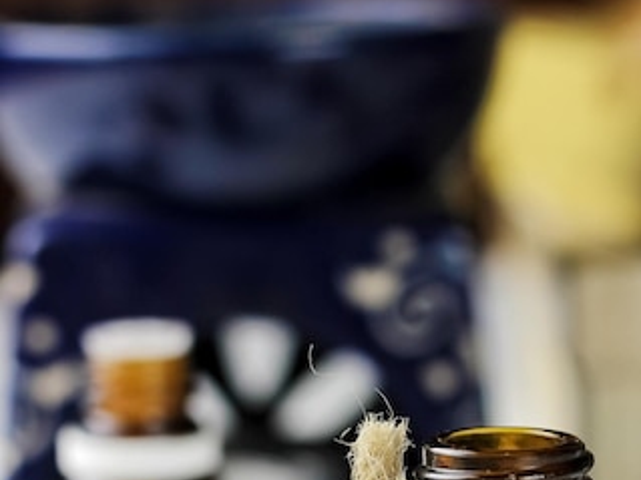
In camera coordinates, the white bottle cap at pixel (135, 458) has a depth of 0.505 metres.
